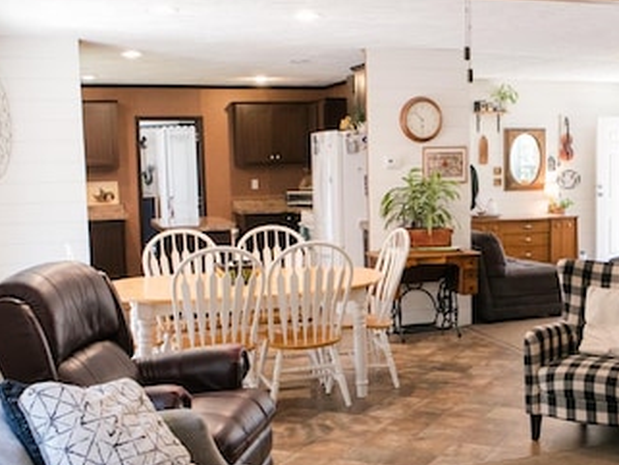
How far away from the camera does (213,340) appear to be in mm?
5020

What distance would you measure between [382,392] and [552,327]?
4.55ft

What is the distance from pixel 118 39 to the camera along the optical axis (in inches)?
259

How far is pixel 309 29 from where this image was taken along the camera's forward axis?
612 cm

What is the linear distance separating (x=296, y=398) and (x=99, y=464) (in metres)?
3.05

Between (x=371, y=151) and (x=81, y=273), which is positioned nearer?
(x=81, y=273)

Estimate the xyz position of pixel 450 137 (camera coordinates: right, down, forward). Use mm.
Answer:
(1189, -798, 7423)

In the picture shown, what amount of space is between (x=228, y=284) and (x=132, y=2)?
5.39 feet

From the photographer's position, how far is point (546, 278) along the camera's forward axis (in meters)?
7.69

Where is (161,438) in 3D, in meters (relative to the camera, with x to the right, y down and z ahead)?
(-0.44, 0.62, 2.71)

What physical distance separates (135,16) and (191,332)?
1.98 metres

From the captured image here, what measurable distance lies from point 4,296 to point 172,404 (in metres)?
0.71

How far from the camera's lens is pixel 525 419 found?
4.85 m

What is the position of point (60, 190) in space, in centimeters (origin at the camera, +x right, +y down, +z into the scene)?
(-178, -30, 668)

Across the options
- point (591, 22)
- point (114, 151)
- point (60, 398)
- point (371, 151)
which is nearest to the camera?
point (60, 398)

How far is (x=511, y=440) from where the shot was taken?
4.52 m

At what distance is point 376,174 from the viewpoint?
732 cm

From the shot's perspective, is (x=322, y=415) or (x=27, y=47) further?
(x=27, y=47)

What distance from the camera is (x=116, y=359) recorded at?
374cm

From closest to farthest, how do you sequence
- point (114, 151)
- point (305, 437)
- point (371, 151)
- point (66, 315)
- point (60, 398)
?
1. point (60, 398)
2. point (66, 315)
3. point (305, 437)
4. point (371, 151)
5. point (114, 151)

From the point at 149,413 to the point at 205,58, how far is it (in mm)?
5383

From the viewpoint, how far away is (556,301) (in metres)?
7.74
